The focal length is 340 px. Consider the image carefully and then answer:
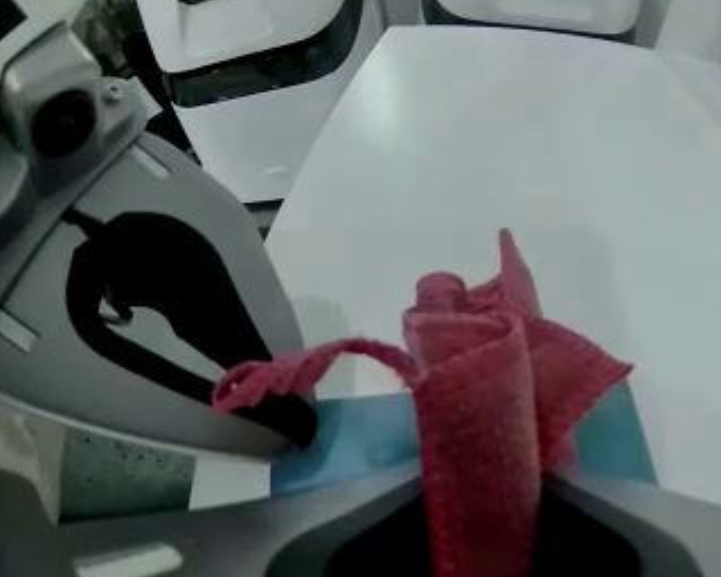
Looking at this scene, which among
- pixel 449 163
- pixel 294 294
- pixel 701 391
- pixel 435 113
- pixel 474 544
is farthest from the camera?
pixel 435 113

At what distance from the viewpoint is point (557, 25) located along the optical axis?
0.54m

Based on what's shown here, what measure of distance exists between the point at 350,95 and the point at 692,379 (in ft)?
1.08

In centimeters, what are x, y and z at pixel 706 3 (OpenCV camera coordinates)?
(35.3, -35.0, 18.3)

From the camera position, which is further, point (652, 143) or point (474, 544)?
point (652, 143)

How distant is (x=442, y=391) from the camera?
2.89 inches

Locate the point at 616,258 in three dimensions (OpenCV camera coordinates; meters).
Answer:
(0.132, -0.017, 0.144)

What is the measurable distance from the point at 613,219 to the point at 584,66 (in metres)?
0.24

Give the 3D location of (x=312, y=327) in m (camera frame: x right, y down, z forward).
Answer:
(-0.023, 0.019, 0.170)

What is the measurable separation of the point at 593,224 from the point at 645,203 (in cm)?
4.7

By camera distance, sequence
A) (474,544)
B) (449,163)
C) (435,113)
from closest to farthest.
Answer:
(474,544) → (449,163) → (435,113)

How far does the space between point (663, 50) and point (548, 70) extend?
206 millimetres

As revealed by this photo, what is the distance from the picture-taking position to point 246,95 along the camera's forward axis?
80.9 cm

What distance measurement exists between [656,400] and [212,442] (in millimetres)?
168

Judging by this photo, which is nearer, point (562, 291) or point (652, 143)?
point (562, 291)

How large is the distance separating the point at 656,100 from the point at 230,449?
15.90 inches

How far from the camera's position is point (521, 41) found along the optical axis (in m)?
0.32

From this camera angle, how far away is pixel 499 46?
1.025 ft

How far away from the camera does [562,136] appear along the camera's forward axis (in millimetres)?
207

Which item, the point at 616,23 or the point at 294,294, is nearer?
the point at 294,294

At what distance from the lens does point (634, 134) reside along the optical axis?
195 millimetres

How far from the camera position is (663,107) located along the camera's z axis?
0.21 metres

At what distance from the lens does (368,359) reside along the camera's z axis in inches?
6.01
